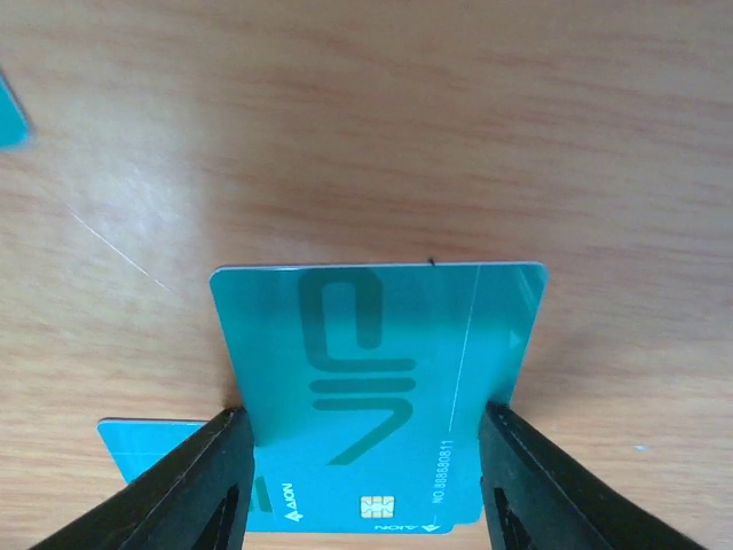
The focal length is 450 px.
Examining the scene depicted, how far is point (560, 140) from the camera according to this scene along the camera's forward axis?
0.057m

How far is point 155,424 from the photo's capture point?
0.095 m

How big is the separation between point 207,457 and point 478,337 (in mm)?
49

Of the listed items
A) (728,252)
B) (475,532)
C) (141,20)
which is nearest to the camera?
(141,20)

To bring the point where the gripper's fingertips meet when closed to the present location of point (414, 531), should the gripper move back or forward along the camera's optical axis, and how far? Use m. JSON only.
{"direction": "forward", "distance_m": 0.028}

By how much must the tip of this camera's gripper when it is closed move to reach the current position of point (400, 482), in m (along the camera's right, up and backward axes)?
(0.008, -0.016, -0.011)

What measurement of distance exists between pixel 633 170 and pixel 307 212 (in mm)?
45

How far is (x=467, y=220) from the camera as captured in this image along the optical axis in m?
0.064

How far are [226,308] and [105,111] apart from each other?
0.034m

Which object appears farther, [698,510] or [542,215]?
[698,510]

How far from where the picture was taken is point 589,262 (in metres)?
0.070

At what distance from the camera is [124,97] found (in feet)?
0.173

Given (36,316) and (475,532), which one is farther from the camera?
(475,532)

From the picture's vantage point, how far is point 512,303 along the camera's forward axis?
7.4cm

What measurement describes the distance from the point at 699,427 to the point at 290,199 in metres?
0.104

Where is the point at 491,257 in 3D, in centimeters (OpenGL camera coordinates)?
(2.0, 0.2, -6.9)

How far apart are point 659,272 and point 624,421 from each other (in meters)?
0.043

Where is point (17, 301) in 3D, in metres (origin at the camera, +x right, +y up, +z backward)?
(-0.056, -0.005, -0.073)

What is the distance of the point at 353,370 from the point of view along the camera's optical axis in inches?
3.26

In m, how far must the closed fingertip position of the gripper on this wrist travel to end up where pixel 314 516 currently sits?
0.039

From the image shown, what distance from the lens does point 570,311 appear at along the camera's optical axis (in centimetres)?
7.6

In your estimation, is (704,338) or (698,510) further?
(698,510)

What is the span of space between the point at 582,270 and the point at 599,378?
0.030m

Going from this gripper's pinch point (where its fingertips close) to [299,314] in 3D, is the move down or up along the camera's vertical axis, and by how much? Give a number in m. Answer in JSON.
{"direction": "up", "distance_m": 0.027}

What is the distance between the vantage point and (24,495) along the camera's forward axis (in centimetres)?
11.4

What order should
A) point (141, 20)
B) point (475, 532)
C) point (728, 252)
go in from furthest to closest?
1. point (475, 532)
2. point (728, 252)
3. point (141, 20)

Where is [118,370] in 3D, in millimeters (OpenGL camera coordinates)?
(-46, -19, -84)
